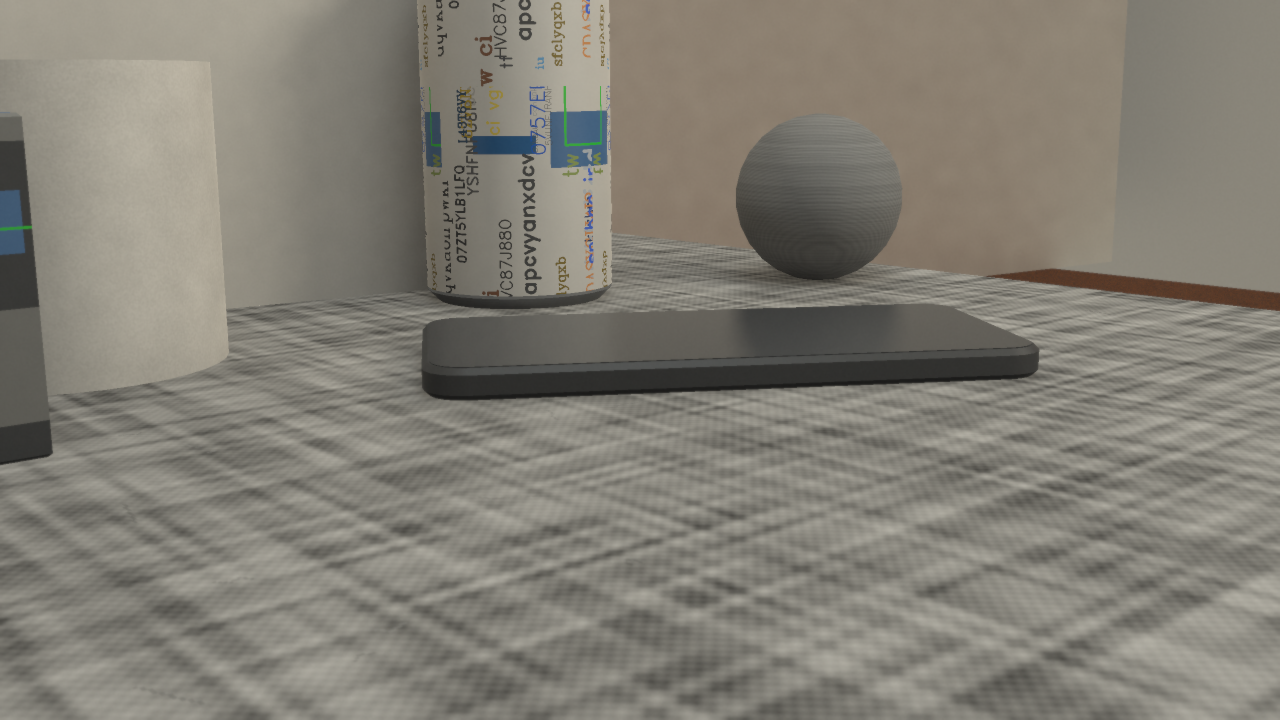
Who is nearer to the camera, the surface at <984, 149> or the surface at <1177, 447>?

the surface at <1177, 447>

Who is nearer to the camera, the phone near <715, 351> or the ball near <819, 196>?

the phone

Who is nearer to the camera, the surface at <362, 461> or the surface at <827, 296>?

the surface at <362, 461>

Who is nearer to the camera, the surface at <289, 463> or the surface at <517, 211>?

the surface at <289, 463>

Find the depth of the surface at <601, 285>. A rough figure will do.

approx. 48 cm

